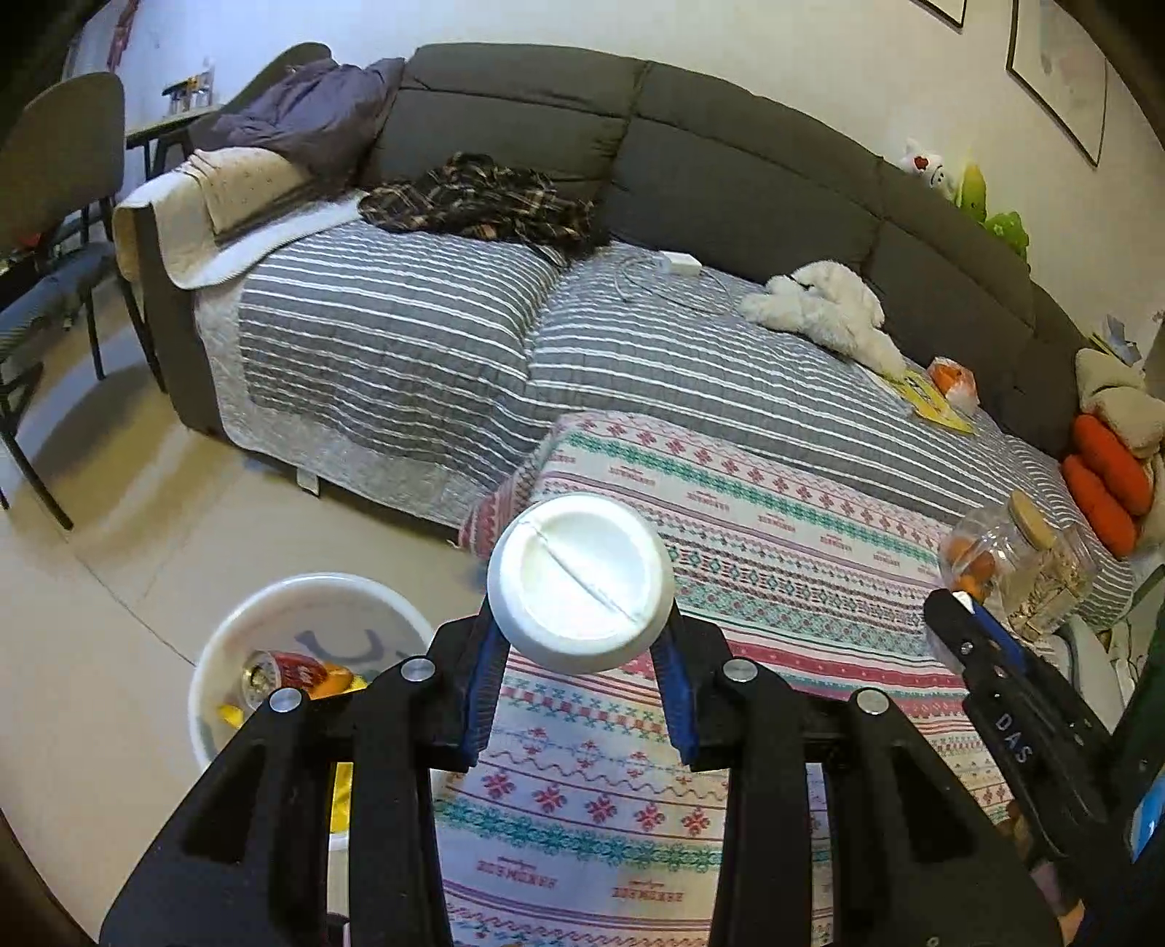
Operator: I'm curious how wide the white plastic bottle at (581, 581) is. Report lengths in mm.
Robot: 41 millimeters.
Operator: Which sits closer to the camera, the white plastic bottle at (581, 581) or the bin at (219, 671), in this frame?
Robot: The white plastic bottle.
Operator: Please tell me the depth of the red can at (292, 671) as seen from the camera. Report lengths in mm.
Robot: 232 millimeters.
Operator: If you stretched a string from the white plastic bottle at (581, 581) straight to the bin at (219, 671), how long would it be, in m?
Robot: 0.285 meters.
